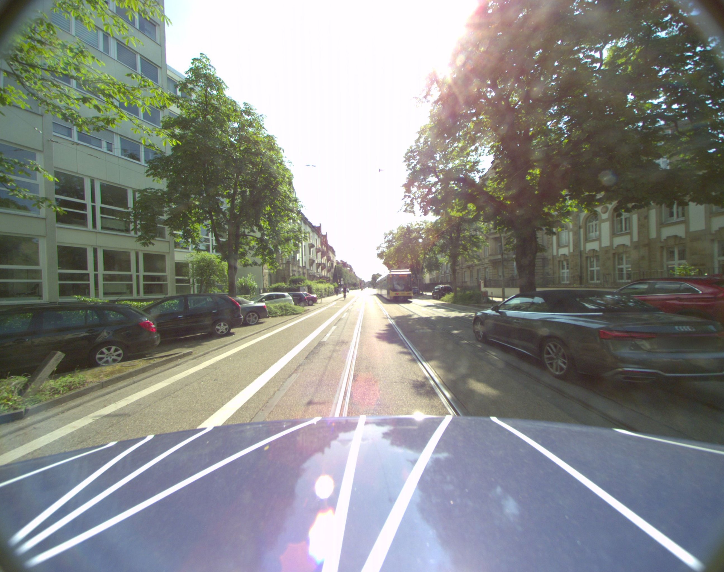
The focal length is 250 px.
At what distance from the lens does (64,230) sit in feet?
41.7

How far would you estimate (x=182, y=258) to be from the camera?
68.9 ft

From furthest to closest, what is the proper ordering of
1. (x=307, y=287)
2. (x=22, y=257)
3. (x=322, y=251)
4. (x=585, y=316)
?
(x=322, y=251)
(x=307, y=287)
(x=22, y=257)
(x=585, y=316)

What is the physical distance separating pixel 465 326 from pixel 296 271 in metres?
32.8

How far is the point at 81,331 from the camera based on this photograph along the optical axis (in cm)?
618

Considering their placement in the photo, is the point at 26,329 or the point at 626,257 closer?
the point at 26,329

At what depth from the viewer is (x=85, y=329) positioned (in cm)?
623

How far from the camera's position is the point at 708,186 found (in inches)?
296

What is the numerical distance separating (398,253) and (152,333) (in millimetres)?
38533

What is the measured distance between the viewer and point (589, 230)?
865 inches

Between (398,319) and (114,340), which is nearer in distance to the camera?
(114,340)

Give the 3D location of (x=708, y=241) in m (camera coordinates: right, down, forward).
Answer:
(19.14, -2.61, 14.09)

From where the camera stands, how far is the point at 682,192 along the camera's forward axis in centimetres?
810

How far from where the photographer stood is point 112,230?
1453 centimetres

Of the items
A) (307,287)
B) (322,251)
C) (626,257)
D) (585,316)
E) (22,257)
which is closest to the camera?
(585,316)

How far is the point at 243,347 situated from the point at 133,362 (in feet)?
8.57

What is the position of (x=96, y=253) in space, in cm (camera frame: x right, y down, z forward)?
(-1626, -217, 1549)

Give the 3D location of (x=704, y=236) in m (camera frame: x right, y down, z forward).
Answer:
(19.14, -2.91, 14.28)

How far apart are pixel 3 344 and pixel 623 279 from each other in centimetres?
2976

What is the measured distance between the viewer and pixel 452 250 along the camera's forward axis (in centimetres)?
2438

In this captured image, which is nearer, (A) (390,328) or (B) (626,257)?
(A) (390,328)

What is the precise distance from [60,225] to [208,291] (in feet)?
30.7

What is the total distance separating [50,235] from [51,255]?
0.88 metres
